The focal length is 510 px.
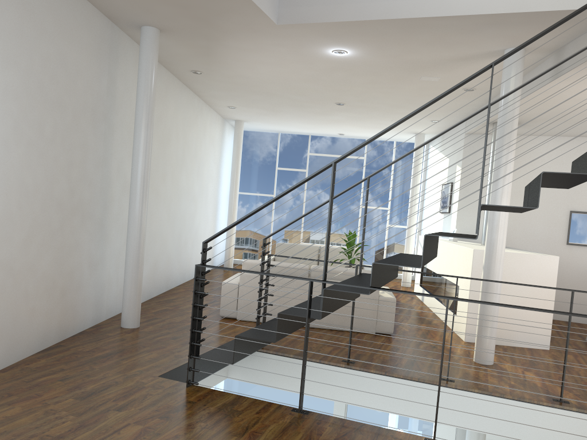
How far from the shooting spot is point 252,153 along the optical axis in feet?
30.0

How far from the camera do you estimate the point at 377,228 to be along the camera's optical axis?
29.6 feet

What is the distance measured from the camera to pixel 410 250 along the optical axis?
7951 mm

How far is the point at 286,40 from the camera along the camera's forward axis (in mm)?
4066

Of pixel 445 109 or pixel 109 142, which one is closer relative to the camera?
pixel 109 142

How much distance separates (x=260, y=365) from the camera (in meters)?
3.82

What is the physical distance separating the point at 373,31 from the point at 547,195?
3635 millimetres

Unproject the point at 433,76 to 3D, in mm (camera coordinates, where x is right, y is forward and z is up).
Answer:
(1297, 4722, 1458)

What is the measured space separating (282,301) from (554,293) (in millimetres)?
2429

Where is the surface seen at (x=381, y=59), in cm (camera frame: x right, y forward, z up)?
(75, 435, 149)

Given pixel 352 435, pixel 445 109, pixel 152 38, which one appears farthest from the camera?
pixel 445 109

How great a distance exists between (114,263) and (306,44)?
2.46m

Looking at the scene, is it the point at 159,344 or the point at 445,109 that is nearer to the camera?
the point at 159,344

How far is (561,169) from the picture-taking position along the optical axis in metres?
6.08

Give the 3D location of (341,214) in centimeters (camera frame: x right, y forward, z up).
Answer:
(85, 906, 33)

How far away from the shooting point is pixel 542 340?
14.9 feet

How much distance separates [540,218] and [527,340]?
2163 millimetres

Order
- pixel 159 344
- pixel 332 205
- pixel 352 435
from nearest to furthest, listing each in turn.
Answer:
pixel 352 435 < pixel 332 205 < pixel 159 344

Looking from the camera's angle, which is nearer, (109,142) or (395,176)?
(109,142)

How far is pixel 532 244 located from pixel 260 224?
4.61 meters

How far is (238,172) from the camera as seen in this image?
8.13 metres

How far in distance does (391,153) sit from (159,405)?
23.5 feet

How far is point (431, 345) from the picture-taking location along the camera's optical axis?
4370mm
